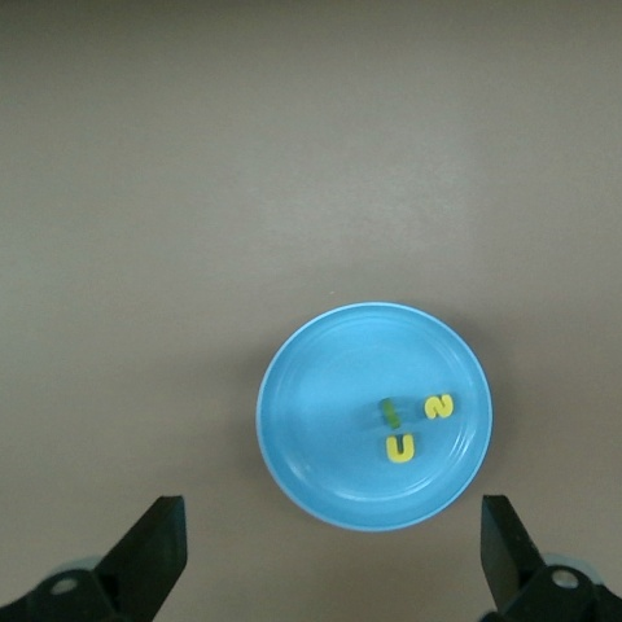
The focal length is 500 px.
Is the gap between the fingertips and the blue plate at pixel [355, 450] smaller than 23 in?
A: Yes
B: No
A
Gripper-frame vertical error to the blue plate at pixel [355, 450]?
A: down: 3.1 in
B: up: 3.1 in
A
